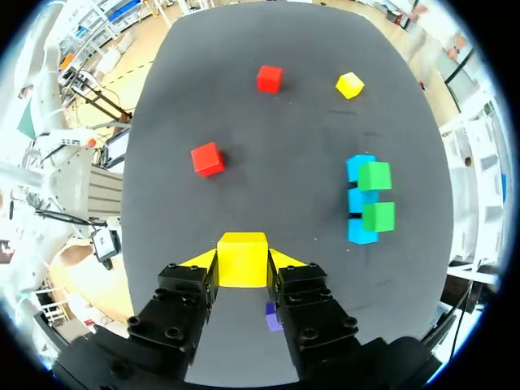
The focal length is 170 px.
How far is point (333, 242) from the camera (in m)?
0.192
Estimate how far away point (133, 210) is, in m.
0.232
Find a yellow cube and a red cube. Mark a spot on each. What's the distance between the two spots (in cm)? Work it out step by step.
Yellow cube: at (349, 84), depth ≈ 19.3 cm
Red cube: at (208, 162), depth ≈ 19.4 cm
Offset across the image ≈ 23.9 cm
Depth offset = 19.4 − 19.3 = 0.1 cm
Distance = √(offset across the image² + depth offset²) = √(23.9² + 0.1²) = 23.9 cm
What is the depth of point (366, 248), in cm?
18.4
